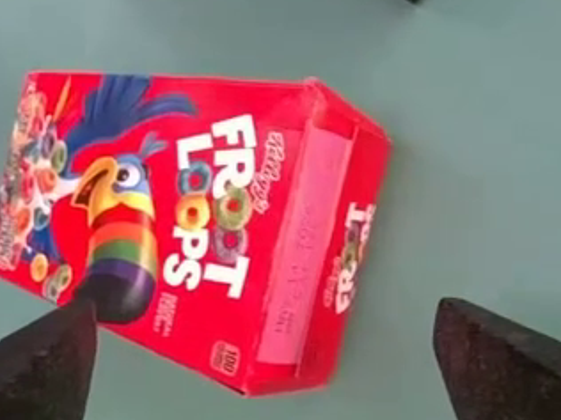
Estimate the distance between the camera and point <426, 275>.
6.3 inches
Is point <368, 46> more remote from the camera than point <281, 376>? True or false?
true
What's the range from the camera to point <366, 133>?
6.2 inches
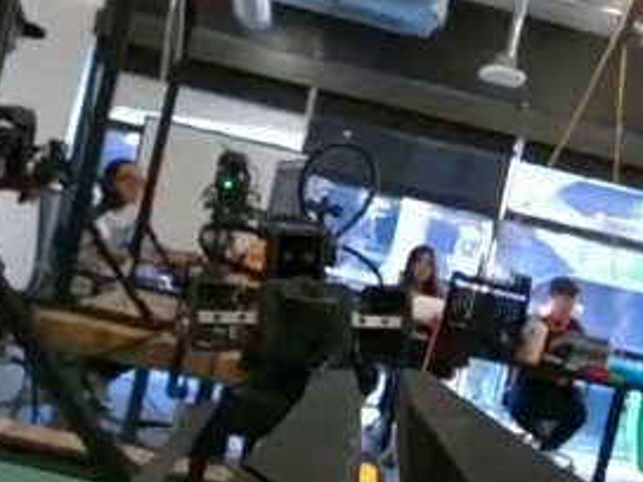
Estimate the distance between the camera and point <603, 50>.
187.7 inches
Is point <69, 50> more remote from the camera than point <102, 315>? True or false?
true
What's the range from the camera to point <504, 62>?
184.6 inches
